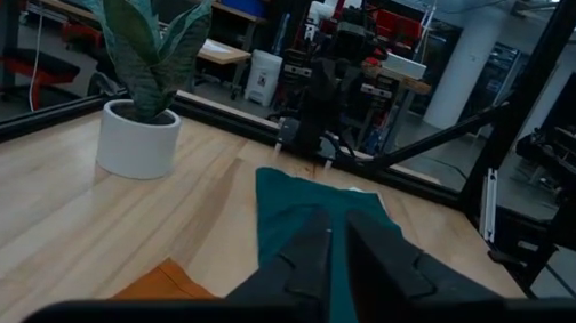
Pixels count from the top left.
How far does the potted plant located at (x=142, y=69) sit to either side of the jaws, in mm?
About 197 millimetres left.
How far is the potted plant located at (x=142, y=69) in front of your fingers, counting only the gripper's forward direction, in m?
The potted plant located at (x=142, y=69) is 0.334 metres ahead.
